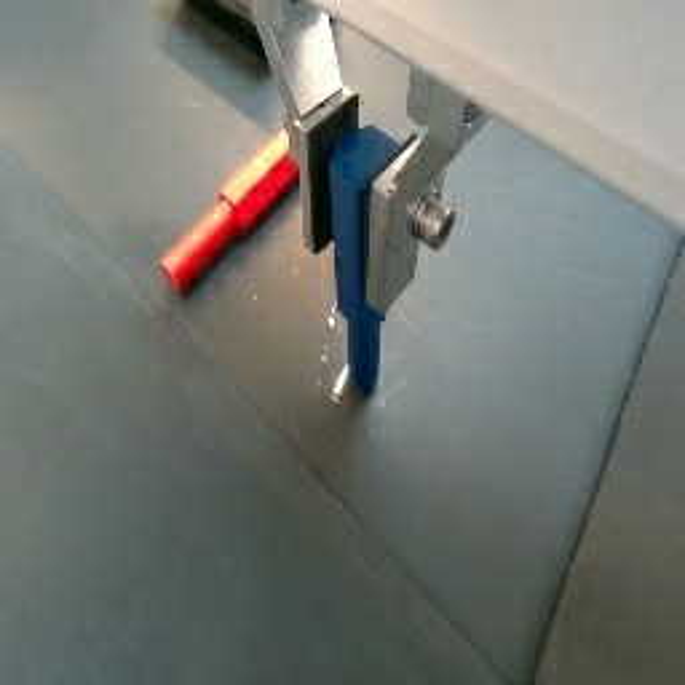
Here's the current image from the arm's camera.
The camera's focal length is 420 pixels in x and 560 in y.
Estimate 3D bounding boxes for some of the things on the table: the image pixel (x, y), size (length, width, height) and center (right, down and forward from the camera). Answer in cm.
red plastic peg: [258, 185], [9.2, 2.0, 2.1], [-6.2, -5.3, 23.8] cm

